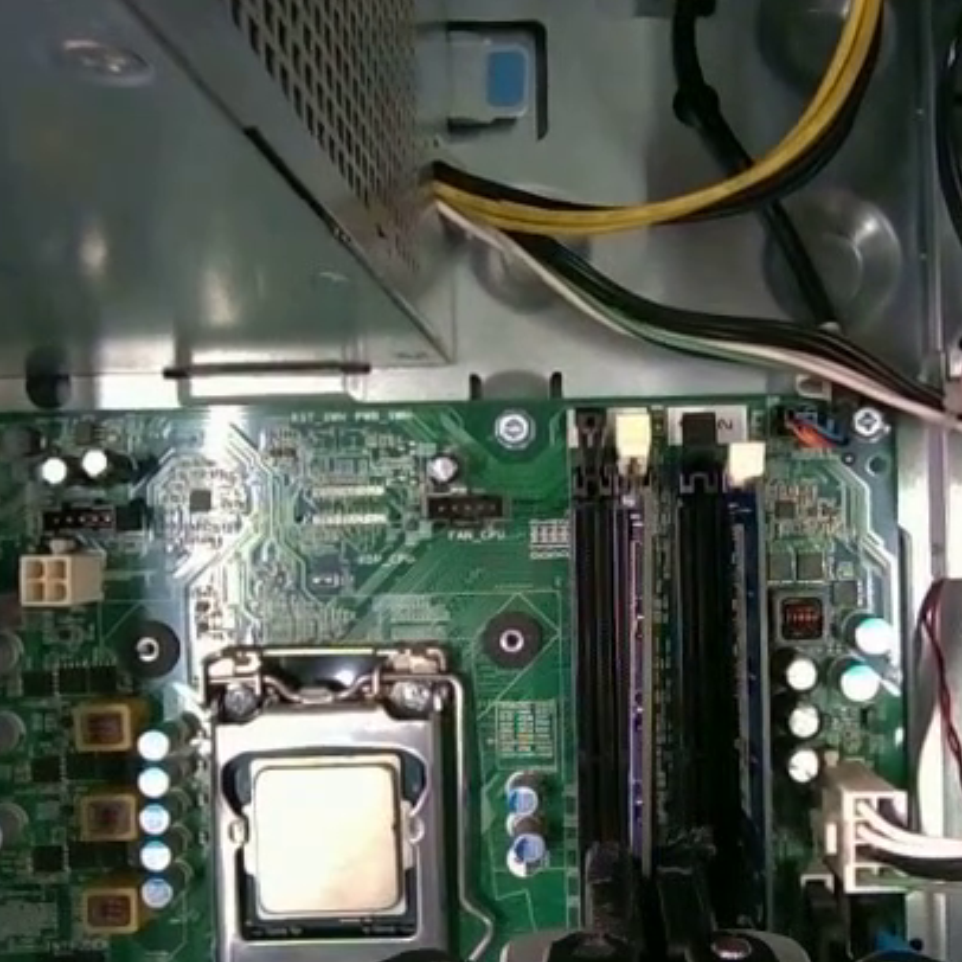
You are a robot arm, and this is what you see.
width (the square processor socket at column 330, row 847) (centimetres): 3.1
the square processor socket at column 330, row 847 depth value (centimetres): 18.9
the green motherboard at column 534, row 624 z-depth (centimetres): 19.5
